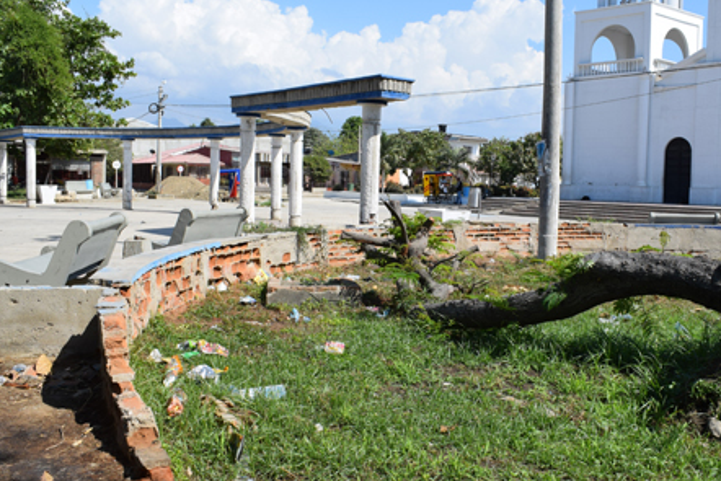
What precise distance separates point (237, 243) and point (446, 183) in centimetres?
3788

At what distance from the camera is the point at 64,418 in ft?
15.3

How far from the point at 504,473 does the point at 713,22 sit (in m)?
33.0

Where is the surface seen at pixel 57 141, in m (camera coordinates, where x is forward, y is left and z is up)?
(38.83, 15.09, 4.98)

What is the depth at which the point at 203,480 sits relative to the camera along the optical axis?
12.4ft

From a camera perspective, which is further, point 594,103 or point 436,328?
point 594,103

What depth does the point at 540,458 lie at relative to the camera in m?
4.03

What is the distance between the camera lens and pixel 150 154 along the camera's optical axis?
200ft

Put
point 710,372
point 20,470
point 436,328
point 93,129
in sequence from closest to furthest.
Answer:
point 20,470
point 710,372
point 436,328
point 93,129

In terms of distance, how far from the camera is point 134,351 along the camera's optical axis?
5.56 metres

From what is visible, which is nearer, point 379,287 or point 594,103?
point 379,287

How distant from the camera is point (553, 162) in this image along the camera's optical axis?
11314 millimetres

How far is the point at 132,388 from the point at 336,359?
77.2 inches

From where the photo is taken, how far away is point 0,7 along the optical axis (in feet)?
114

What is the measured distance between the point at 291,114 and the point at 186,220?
1054cm

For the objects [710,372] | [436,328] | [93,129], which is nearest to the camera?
[710,372]

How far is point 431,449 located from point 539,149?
805 cm

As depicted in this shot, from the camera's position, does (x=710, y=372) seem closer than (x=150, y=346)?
Yes

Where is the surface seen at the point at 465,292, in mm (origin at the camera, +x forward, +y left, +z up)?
(7980, -1135, -562)

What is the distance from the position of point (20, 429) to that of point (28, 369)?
3.75 feet

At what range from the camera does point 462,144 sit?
72.6m

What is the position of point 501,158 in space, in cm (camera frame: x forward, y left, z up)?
(4487, -858, 495)

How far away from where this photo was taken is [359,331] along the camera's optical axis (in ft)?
22.9
